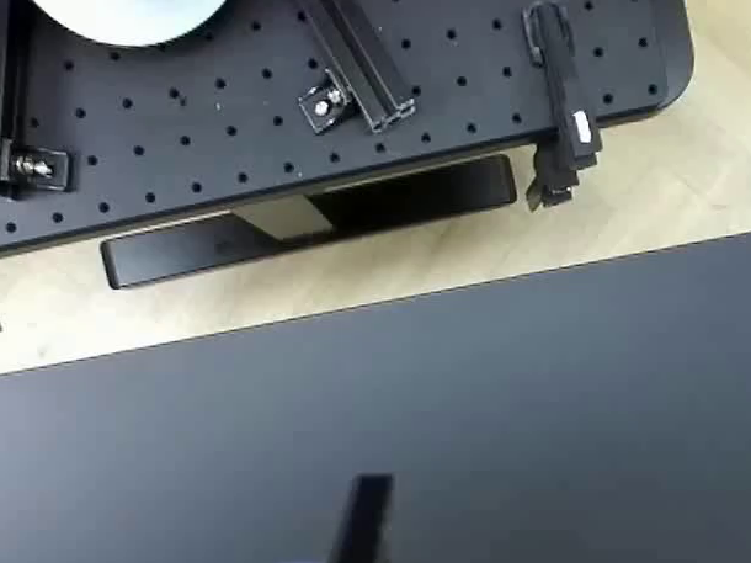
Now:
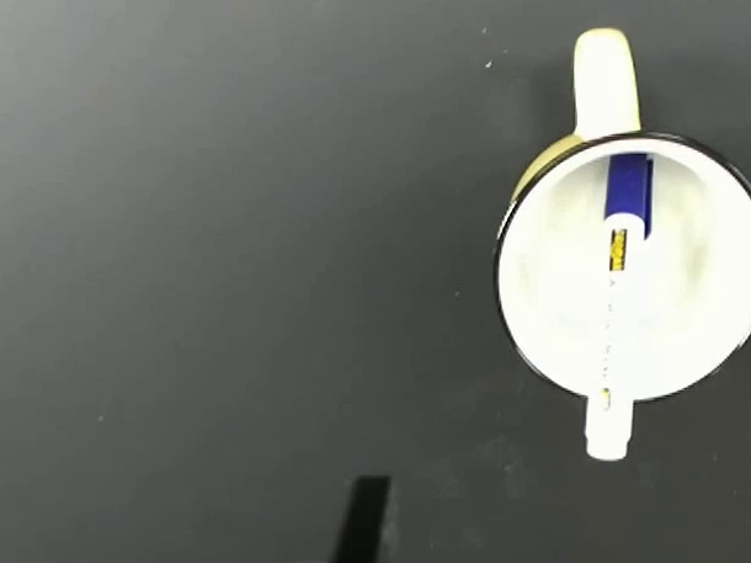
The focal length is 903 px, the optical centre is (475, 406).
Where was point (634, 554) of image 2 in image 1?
out of view
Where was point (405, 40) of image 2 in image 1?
out of view
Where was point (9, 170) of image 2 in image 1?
out of view
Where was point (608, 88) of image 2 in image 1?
out of view
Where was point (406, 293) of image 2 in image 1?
out of view
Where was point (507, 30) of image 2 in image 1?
out of view
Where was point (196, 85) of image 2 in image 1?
out of view
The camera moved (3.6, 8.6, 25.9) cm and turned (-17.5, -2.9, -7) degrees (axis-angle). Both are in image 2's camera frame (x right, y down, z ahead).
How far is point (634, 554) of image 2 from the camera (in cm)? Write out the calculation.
In image 1: out of view, so can't triangulate
Estimated depth ≈ 45.1 cm
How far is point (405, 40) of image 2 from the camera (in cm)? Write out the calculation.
In image 1: out of view, so can't triangulate
Estimated depth ≈ 36.4 cm
